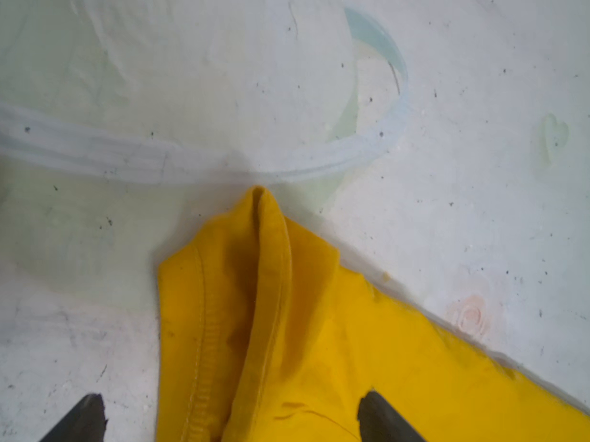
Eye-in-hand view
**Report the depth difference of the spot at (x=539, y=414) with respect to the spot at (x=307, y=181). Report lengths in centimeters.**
12.0

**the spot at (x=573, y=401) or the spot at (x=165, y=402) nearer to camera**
spot at (x=165, y=402)

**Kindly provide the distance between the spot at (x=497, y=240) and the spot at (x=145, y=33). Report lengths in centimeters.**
26.0

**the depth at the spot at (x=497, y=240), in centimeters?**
26.4

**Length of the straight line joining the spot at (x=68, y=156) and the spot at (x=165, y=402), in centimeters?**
10.6

